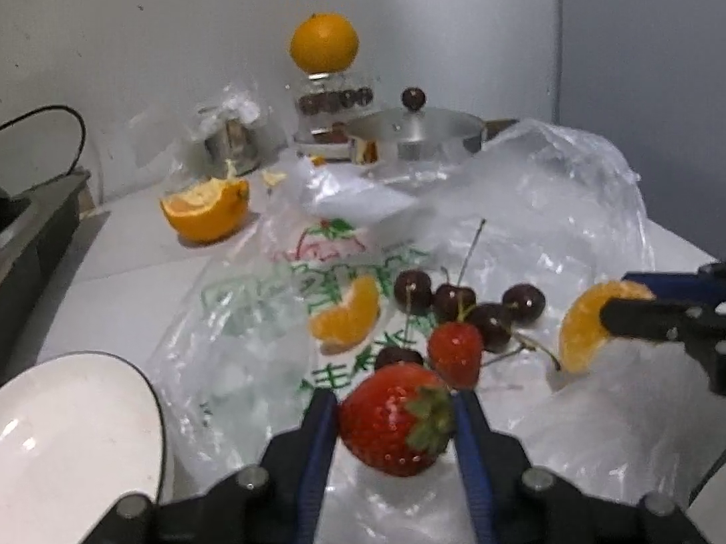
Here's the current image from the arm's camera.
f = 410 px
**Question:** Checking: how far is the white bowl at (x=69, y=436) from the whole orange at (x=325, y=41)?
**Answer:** 20.0 in

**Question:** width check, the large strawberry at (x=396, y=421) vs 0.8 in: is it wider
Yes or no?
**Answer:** yes

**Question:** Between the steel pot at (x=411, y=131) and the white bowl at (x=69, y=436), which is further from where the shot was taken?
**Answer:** the steel pot

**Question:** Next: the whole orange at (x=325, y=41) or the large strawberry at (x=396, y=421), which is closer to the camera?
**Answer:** the large strawberry

